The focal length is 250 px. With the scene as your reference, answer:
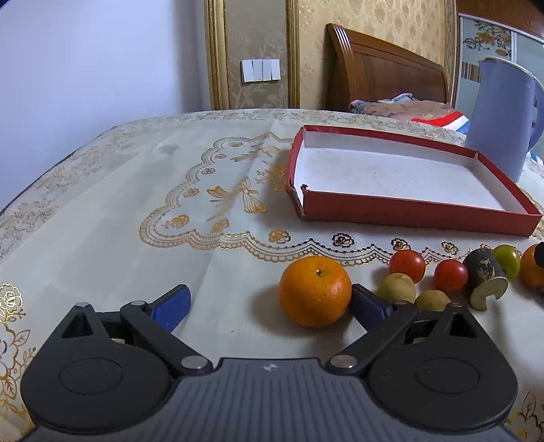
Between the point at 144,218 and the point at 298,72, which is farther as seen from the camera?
the point at 298,72

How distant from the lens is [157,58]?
0.700m

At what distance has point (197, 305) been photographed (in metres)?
0.158

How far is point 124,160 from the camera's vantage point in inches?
14.83

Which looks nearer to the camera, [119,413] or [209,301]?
[119,413]

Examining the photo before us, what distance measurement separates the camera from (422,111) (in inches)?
45.93

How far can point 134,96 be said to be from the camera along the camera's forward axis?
0.715 m

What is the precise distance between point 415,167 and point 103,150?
596mm

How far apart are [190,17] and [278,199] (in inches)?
35.76

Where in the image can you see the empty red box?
(408,211)

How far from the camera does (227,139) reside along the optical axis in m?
0.425

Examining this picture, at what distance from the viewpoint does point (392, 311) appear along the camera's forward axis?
0.095 metres

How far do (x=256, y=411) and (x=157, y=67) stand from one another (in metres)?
0.993

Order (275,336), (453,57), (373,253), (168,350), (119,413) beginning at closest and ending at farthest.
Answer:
1. (119,413)
2. (168,350)
3. (275,336)
4. (373,253)
5. (453,57)

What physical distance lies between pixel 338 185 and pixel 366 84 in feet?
3.974

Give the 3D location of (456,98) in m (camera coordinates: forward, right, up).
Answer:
(2.542, 2.647, 1.812)

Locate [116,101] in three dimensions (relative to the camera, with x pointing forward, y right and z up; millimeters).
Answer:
(669, -516, 420)

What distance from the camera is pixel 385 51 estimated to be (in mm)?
1193
